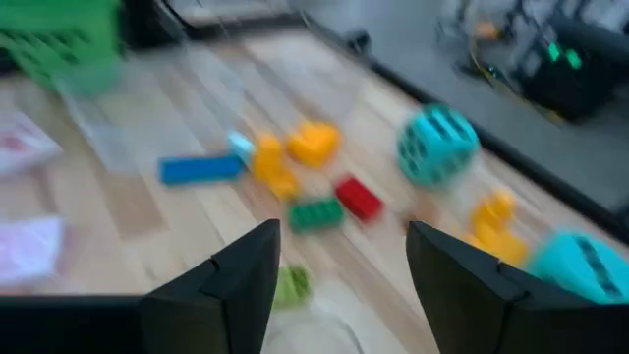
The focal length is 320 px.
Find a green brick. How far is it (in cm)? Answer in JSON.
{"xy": [315, 214], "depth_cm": 37.6}
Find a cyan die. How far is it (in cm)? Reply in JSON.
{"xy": [437, 139], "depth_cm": 41.2}
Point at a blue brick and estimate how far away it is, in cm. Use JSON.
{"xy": [200, 168], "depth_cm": 41.0}
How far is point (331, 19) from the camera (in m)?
3.461
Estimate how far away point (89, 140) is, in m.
0.356
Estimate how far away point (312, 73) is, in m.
0.650
